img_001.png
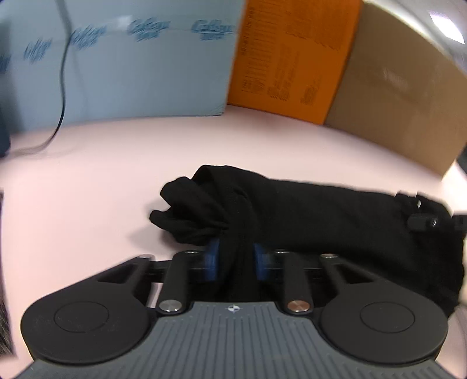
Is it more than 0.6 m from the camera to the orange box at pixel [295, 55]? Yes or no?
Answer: No.
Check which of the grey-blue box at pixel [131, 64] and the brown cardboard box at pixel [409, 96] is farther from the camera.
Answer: The brown cardboard box.
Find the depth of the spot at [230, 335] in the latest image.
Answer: 0.049 m.
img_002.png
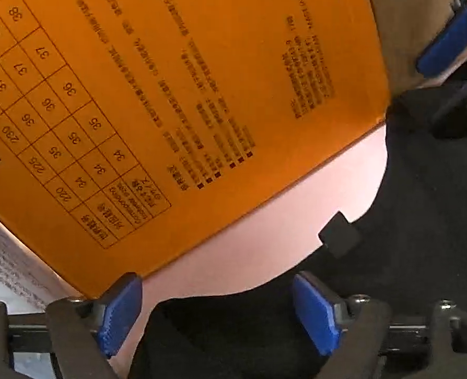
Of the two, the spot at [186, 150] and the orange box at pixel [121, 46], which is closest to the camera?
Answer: The orange box at pixel [121, 46].
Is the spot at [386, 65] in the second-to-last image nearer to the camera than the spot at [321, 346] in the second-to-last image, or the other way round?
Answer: The spot at [321, 346] in the second-to-last image.
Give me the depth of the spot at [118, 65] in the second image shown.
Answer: 0.141 m.
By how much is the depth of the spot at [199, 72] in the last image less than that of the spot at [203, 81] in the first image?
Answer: 0.138 m.
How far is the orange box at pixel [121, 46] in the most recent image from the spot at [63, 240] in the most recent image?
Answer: 0.093 m.
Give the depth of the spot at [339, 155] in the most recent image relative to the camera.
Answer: 0.230 m.
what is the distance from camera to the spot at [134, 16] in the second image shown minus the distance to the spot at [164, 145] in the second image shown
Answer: -0.037 m.
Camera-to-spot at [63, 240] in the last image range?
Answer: 0.171 m.
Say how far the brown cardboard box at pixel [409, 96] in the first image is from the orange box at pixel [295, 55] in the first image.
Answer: 0.250 m.
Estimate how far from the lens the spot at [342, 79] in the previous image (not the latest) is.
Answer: 0.328 m.
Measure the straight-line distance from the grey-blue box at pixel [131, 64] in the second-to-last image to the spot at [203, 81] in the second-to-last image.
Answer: 0.111 m.
